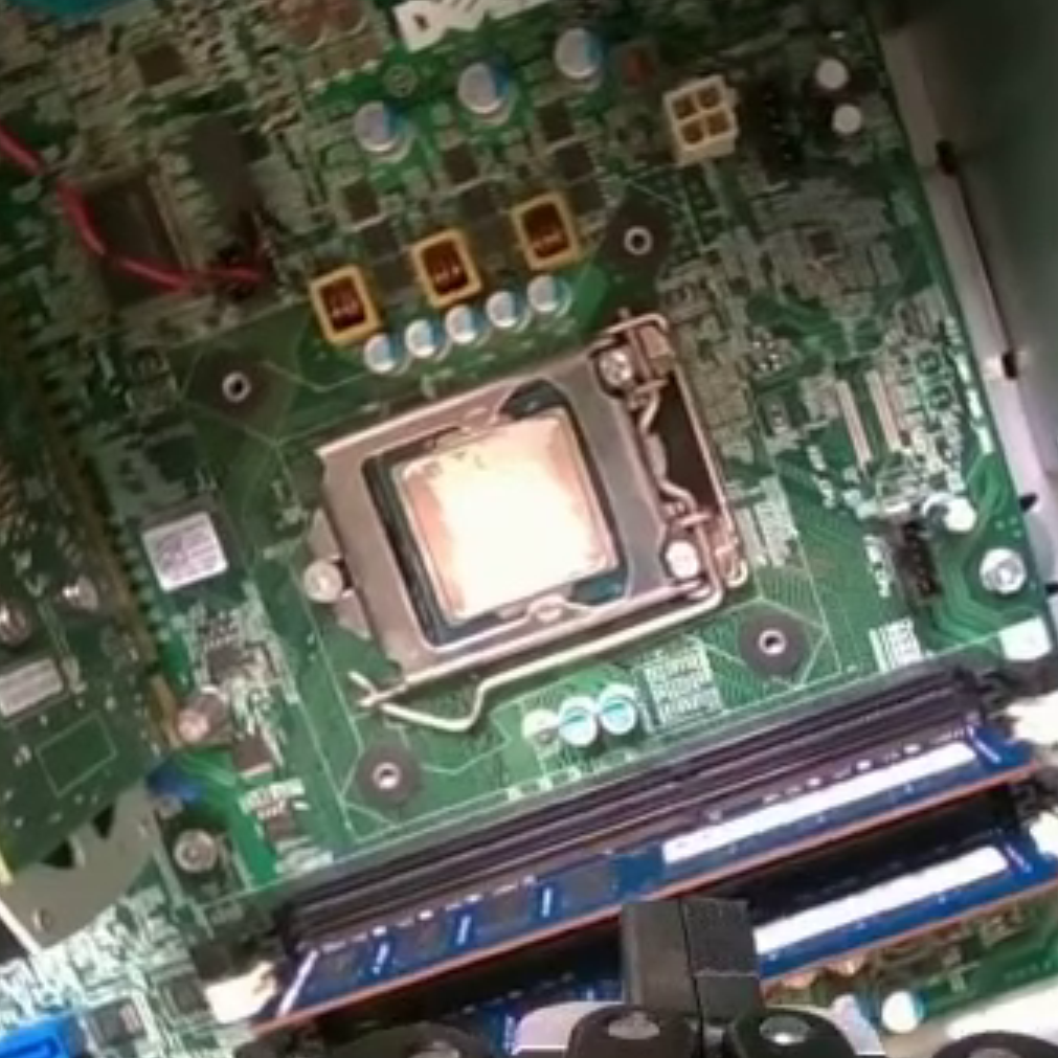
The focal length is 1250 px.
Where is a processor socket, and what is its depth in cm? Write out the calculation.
Location: (532, 522)
Endpoints: (336, 609), (712, 458)
Size in pixels = sqrt((712 - 336)^2 + (609 - 458)^2) = 405 px
Actual size ≈ 7.2 cm
Depth = focal length * actual size / size in pixels = 1250 * 7.2 / 405 = 22.2 cm
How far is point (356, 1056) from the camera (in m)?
0.115
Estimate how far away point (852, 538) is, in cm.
22.4
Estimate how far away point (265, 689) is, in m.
0.228
